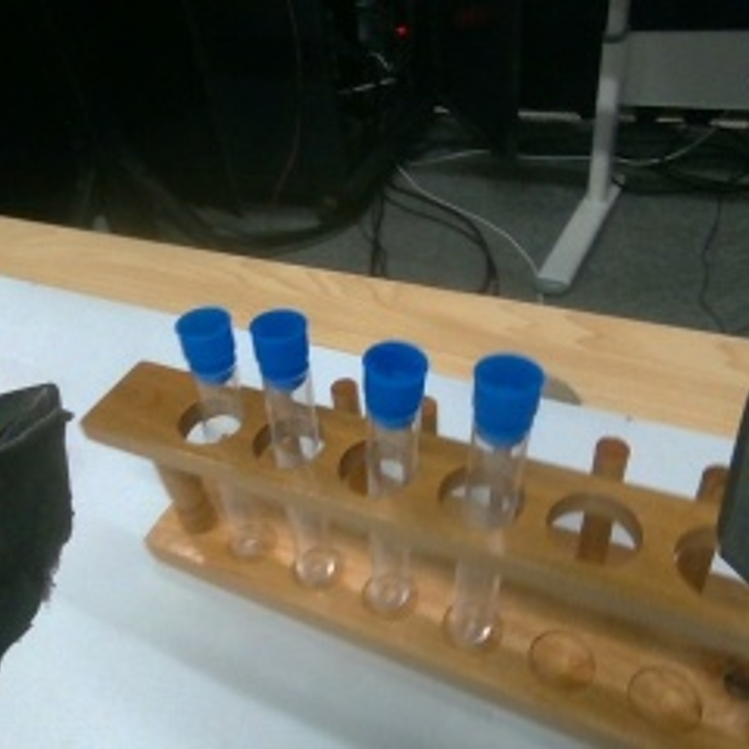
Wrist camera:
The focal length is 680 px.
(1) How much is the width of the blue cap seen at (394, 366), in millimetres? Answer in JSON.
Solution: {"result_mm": 15}
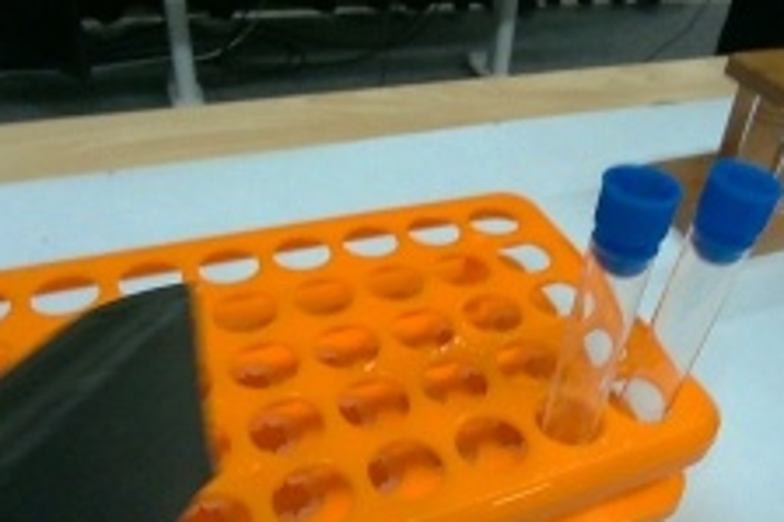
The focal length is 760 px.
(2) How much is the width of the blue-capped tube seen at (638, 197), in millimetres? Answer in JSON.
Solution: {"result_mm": 14}
